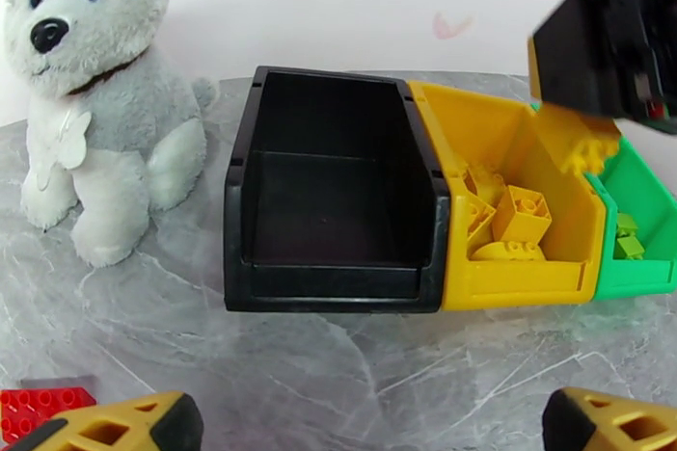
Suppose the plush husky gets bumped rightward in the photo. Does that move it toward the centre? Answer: Yes.
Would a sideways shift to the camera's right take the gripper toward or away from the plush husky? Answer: Away from.
